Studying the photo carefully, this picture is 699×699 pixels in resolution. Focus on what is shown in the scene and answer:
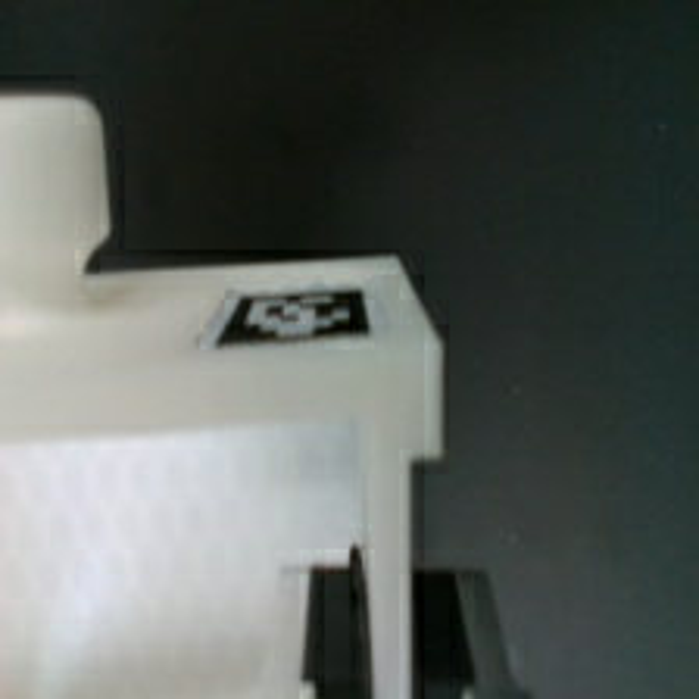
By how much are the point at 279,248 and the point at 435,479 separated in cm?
6.4

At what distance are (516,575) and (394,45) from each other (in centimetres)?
10.2

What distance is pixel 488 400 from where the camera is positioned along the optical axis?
155 millimetres

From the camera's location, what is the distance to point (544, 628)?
16.5 centimetres

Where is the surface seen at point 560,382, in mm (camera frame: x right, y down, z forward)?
(64, 7, 154)

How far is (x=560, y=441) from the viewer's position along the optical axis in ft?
0.512

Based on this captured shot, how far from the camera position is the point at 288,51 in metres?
0.141

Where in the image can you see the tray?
(219,438)

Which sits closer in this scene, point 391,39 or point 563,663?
point 391,39

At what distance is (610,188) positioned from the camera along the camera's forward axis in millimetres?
145

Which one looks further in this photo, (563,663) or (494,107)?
(563,663)

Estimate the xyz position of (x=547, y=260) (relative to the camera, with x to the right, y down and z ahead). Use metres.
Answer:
(0.058, -0.014, 0.148)

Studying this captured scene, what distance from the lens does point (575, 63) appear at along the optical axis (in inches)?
5.54

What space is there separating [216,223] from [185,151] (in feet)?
0.047

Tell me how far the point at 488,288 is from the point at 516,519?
0.044 m

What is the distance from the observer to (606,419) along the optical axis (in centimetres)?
15.5

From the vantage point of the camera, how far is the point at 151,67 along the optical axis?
14.2 centimetres

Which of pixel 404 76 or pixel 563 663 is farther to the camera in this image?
pixel 563 663
